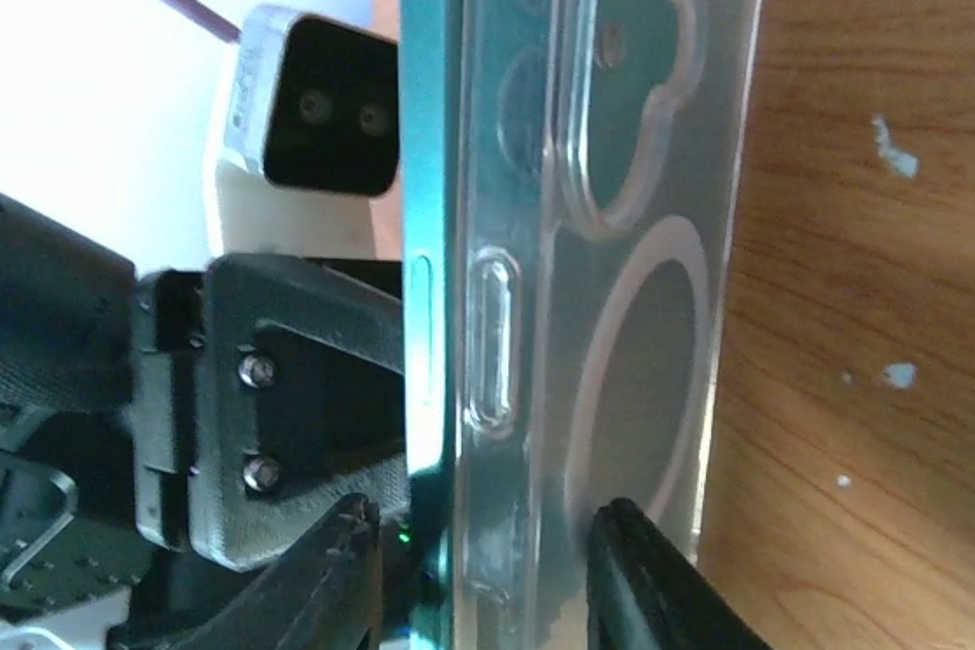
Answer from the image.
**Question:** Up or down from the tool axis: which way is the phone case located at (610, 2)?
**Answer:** up

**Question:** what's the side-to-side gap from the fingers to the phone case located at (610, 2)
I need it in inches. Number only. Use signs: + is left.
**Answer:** -0.5

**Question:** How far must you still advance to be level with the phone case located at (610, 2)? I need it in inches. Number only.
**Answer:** 0.7

